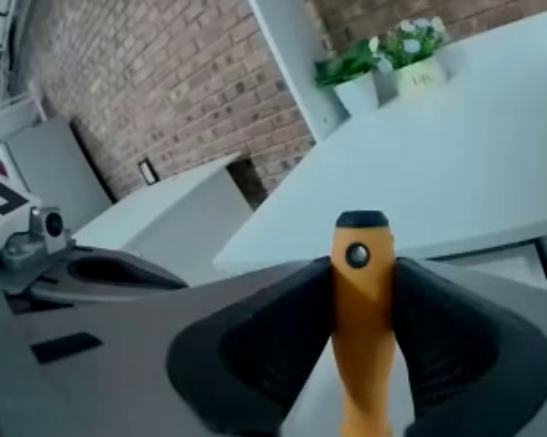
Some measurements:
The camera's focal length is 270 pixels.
distance camera to the point at x=364, y=277 (mm): 109
the point at x=126, y=261–the point at x=355, y=191 distance (mm): 249
the point at x=364, y=277 distance from the point at x=529, y=169 (mm): 203
point-to-point distance the point at x=116, y=60–the point at x=499, y=198 (mm): 1720
